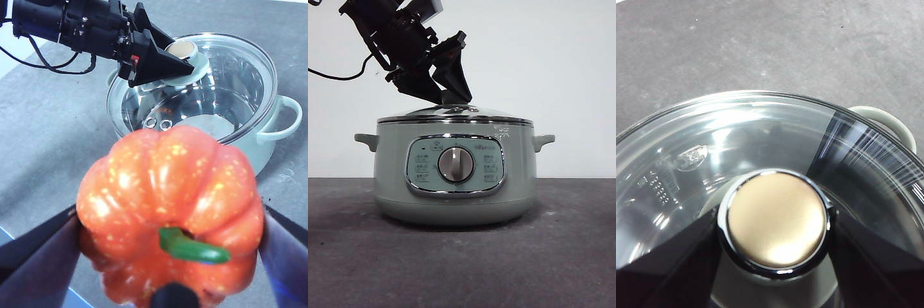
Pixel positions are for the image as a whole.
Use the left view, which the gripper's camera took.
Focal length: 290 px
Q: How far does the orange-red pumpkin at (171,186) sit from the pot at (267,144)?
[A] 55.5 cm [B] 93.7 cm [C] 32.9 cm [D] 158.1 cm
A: C
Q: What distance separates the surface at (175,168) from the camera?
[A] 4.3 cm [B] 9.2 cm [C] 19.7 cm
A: B
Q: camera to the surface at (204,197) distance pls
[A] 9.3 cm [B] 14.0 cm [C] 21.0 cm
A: A
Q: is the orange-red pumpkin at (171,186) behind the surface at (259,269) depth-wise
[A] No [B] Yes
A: A
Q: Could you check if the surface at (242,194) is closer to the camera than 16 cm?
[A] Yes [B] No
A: A
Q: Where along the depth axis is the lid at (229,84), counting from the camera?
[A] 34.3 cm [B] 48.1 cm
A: B
